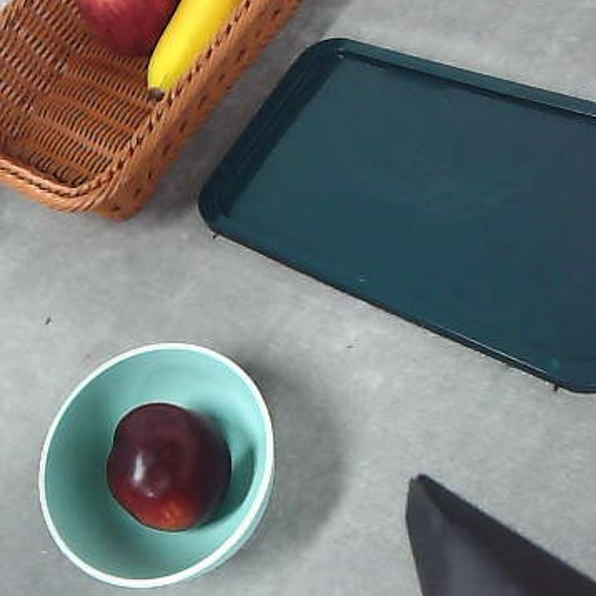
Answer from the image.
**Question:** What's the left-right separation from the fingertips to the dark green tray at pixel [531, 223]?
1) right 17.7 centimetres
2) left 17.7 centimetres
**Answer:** 1) right 17.7 centimetres

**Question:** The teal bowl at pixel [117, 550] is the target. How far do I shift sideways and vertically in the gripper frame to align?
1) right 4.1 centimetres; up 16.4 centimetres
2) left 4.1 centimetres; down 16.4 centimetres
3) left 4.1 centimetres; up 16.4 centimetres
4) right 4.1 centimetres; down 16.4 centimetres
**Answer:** 2) left 4.1 centimetres; down 16.4 centimetres

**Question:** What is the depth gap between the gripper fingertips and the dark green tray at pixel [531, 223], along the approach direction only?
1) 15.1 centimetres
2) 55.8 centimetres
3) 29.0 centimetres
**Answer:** 3) 29.0 centimetres

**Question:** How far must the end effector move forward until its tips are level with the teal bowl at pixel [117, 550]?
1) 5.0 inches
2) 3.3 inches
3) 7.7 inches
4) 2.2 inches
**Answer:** 3) 7.7 inches

